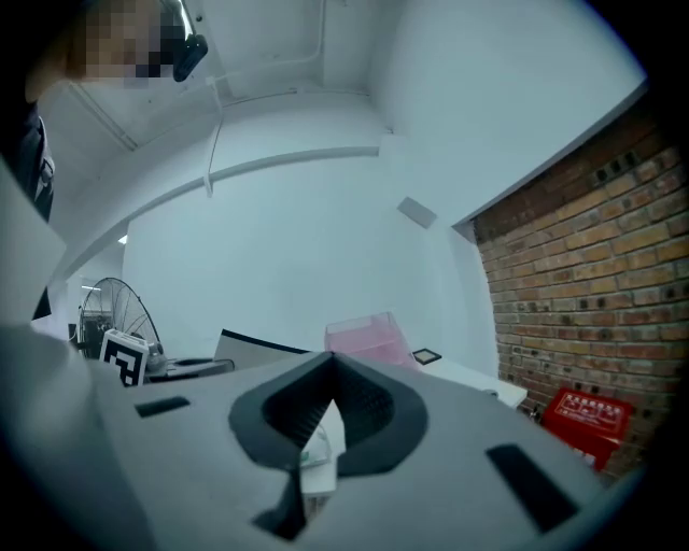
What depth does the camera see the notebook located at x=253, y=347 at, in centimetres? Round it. 23 cm
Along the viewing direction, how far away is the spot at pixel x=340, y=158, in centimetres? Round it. 98 cm
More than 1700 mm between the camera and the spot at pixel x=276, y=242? no
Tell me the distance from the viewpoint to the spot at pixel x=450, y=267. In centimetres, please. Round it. 78 cm
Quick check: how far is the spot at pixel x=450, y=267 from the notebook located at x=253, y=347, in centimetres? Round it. 94 cm
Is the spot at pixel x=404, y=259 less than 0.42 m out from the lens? no
